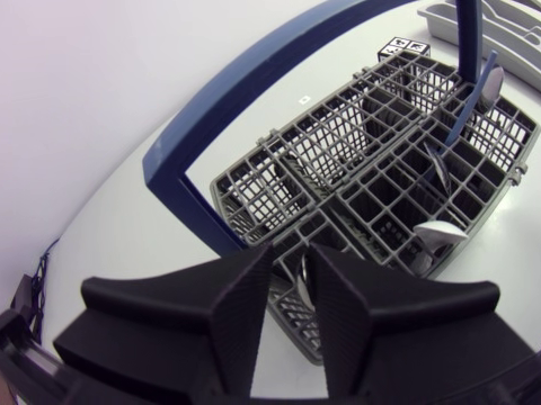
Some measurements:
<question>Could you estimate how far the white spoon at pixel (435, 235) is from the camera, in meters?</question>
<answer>0.104 m</answer>
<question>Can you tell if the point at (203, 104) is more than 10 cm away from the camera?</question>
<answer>No</answer>
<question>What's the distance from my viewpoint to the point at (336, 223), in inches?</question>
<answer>5.8 in</answer>
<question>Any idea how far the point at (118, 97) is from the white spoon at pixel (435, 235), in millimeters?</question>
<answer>594 mm</answer>
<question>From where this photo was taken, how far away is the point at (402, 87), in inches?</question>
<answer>6.4 in</answer>
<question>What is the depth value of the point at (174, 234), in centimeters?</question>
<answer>35.2 cm</answer>
